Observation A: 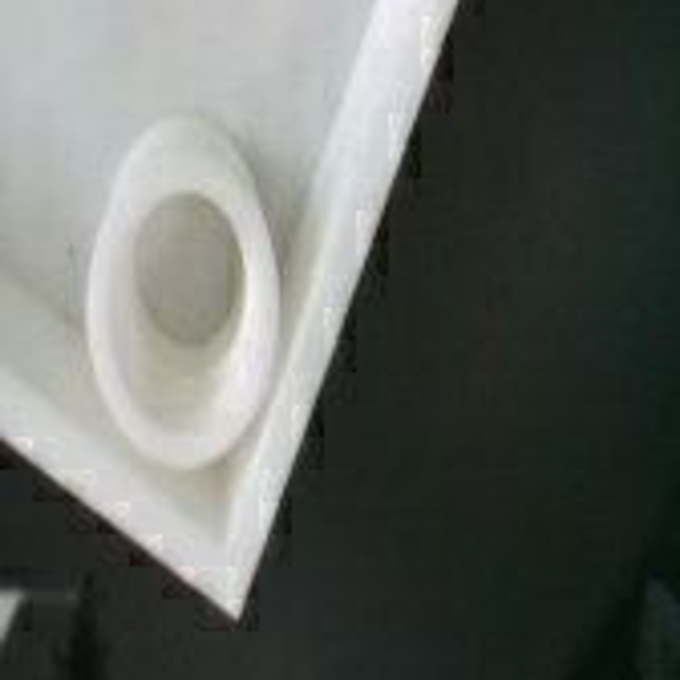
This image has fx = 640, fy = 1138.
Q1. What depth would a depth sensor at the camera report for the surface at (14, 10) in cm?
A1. 12.0 centimeters

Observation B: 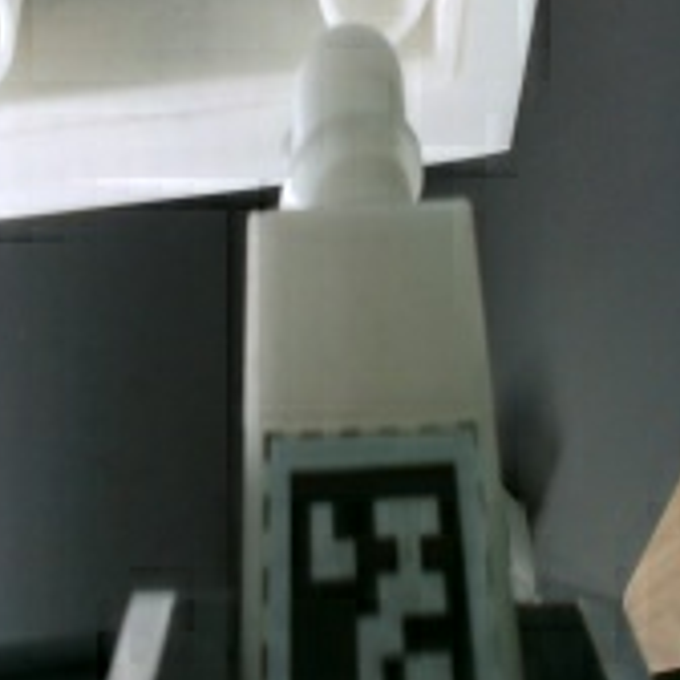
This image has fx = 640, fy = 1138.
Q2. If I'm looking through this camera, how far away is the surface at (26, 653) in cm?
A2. 43.7 centimeters

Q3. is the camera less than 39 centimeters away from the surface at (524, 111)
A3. yes

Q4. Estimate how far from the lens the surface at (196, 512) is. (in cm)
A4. 36.7 centimeters

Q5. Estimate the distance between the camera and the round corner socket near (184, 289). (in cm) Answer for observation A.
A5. 13.5 centimeters

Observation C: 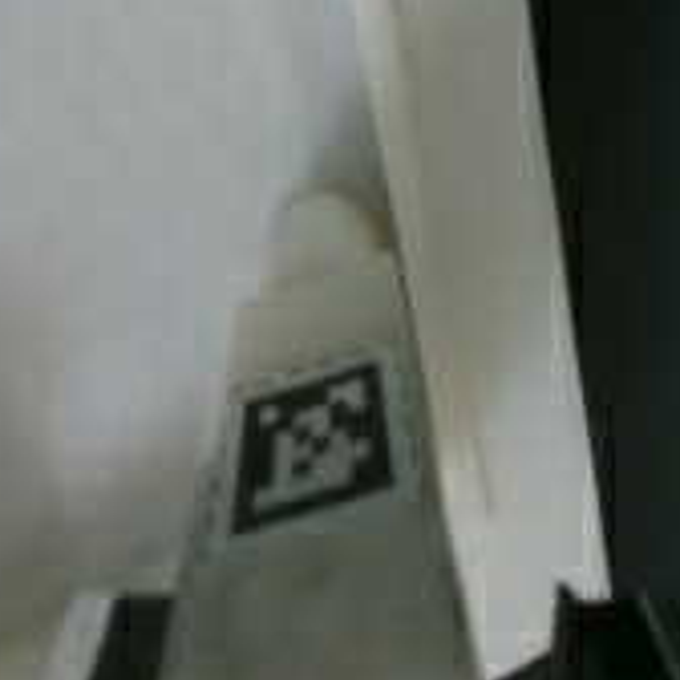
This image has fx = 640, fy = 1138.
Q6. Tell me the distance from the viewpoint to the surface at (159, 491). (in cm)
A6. 15.5 centimeters

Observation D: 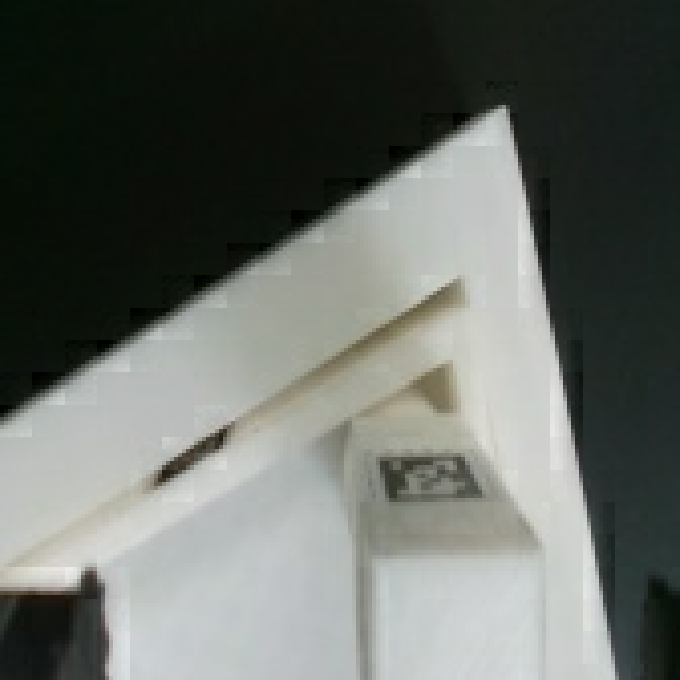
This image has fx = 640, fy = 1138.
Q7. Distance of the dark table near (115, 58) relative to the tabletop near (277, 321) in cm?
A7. 7.0 centimeters

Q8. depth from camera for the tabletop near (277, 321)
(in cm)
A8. 17.0 centimeters

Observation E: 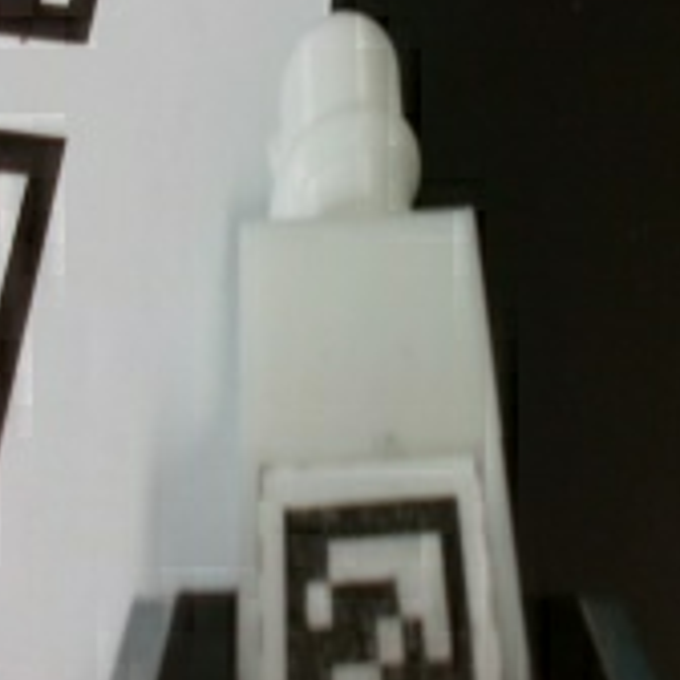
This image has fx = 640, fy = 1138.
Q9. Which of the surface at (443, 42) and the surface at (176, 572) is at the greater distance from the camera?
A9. the surface at (443, 42)

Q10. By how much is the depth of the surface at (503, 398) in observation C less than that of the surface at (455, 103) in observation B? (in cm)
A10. 7.3 centimeters

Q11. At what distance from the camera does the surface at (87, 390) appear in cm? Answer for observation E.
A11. 11.1 centimeters

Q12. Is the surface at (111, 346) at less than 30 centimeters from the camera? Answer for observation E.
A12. yes

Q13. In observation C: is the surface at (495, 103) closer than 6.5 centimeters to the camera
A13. no

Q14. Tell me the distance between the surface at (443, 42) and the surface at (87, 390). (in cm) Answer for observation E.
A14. 8.0 centimeters

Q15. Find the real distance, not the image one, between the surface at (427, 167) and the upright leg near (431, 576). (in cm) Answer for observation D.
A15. 7.4 centimeters

